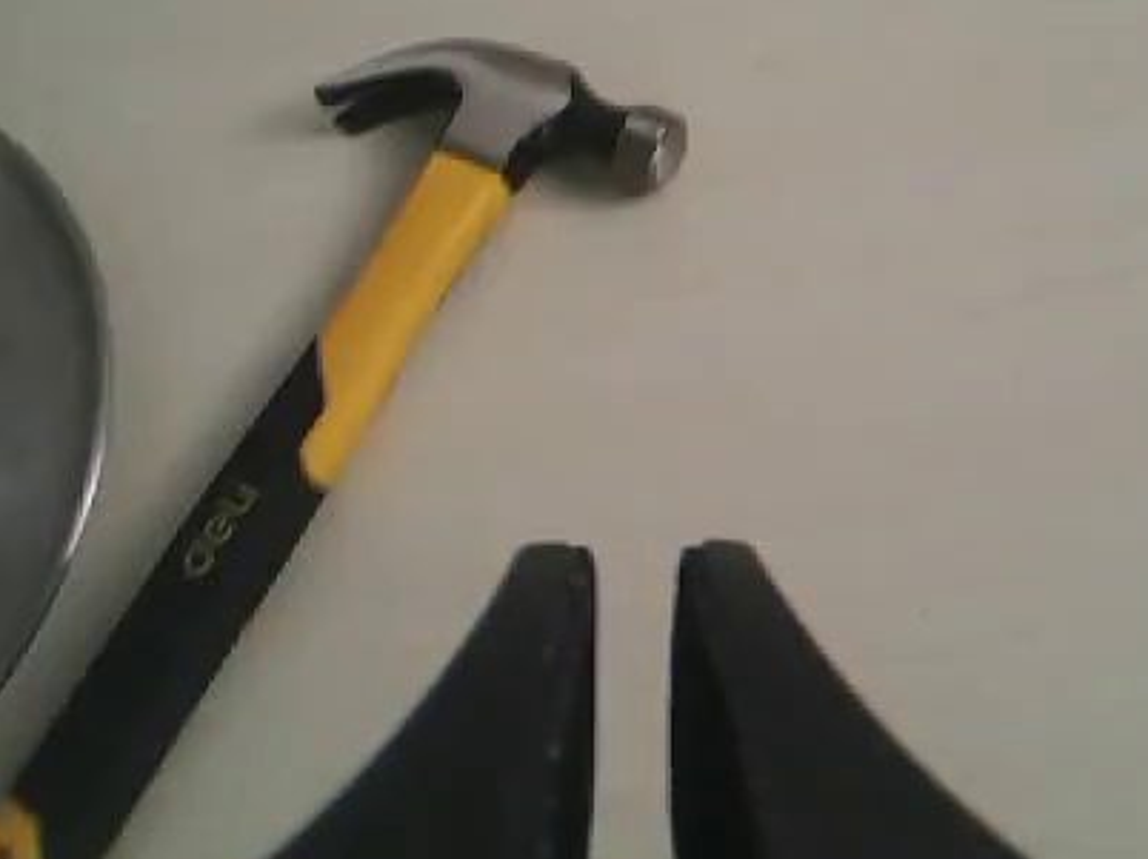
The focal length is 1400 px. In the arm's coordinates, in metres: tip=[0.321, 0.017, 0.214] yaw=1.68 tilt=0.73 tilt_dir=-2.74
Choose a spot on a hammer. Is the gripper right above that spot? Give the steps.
Hammer: at (335, 415)
Going straight down, the gripper lands at: (854, 719)
Gap right in the picture ≈ -0.133 m
Gap up in the picture ≈ 0.075 m
Picture right, in the arm's axes = (cos(yaw), sin(yaw)) = (cos(1.68), sin(1.68)) = (-0.109, 0.994)
Picture up, in the arm's axes = (-sin(yaw), cos(yaw)) = (-0.994, -0.109)
Move = gap right × picture right + gap up × picture up = -0.133 × (-0.109, 0.994) + 0.075 × (-0.994, -0.109) = (-0.060, -0.140) m
Target = tip + move = (0.321, 0.017) + (-0.060, -0.140) = (0.261, -0.123) m
Length of the move = √((-0.060)² + (-0.140)²) = 0.152 m
Lined up (within 0.02 m)? 0.152 ≥ 0.02, so no
